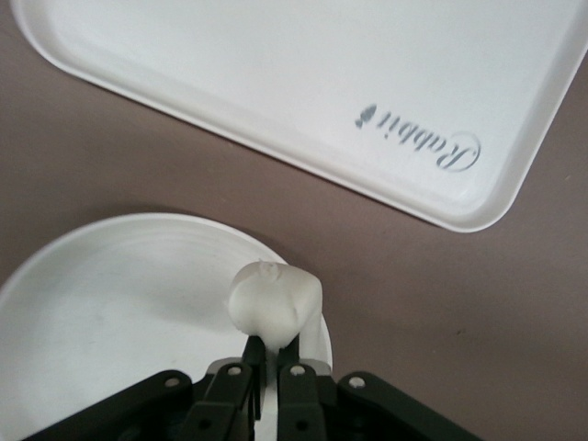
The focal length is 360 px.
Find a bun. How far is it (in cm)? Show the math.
Position in the image: (274, 298)
Edge pixels: (267, 350), (282, 263)
Size in the image = sqrt((282 - 267)^2 + (350 - 263)^2) = 88 px
Actual size: about 3.8 cm
Distance from the camera = focal length * actual size / size in the image = 360 * 3.8 / 88 = 15.5 cm
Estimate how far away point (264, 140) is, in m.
0.21
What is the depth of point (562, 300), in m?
0.26
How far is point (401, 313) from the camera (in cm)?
24.6
